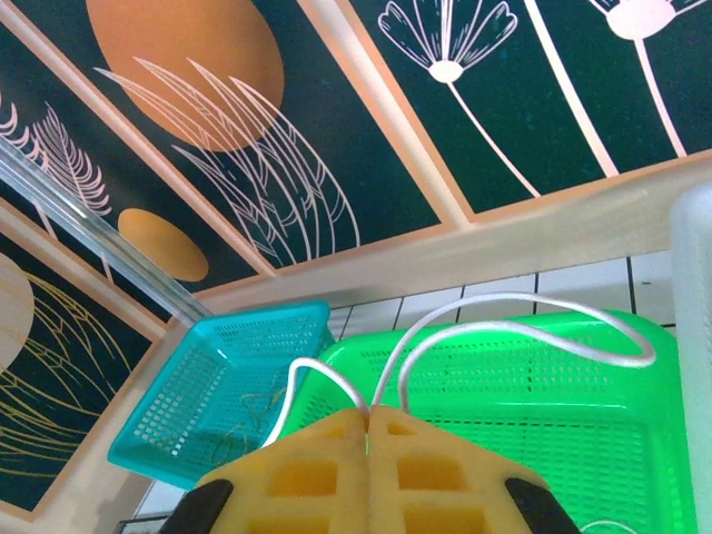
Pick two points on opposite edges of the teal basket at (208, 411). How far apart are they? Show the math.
True size ≈ 26.7 cm
Opposite edges: (159, 479), (282, 306)
Size in pixels = sqrt((282 - 159)^2 + (479 - 306)^2) = 212 px
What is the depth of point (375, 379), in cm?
52.2
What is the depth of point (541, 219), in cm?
48.5
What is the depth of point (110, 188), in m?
0.70
